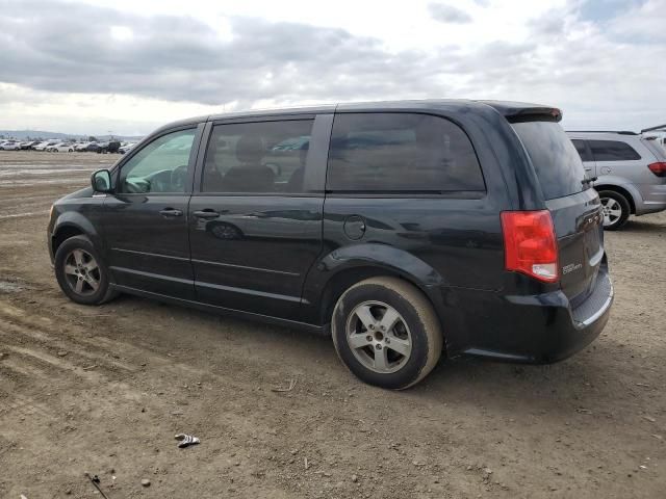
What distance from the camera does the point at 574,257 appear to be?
3.18 m

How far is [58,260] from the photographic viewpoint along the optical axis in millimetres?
5164

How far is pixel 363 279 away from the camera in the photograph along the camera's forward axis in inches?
139

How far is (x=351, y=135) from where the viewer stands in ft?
11.7

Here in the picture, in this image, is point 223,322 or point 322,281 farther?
point 223,322

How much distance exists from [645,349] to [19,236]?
29.1ft

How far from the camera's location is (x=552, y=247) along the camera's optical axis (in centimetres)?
296

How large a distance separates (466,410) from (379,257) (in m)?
1.07

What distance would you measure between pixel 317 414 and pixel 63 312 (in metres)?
2.96

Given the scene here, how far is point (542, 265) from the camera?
2.94 m

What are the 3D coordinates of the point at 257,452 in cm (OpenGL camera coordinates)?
(-39, -106, -284)

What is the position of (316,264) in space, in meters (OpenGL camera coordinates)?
(-0.11, -0.10, -3.61)

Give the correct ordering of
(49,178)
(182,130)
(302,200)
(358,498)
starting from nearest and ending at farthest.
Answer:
1. (358,498)
2. (302,200)
3. (182,130)
4. (49,178)

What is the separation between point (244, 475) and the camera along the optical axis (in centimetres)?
265

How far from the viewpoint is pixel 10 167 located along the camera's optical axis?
2867 cm

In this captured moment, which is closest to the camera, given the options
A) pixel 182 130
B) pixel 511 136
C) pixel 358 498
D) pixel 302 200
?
pixel 358 498

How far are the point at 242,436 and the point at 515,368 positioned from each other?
202 centimetres

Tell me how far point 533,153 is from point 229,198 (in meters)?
2.11

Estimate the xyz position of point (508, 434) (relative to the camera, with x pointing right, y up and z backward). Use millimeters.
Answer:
(983, -1036, -3043)

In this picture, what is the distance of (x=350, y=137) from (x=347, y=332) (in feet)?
4.19

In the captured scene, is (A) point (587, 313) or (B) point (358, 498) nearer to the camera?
(B) point (358, 498)

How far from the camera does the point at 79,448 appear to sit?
9.32 ft
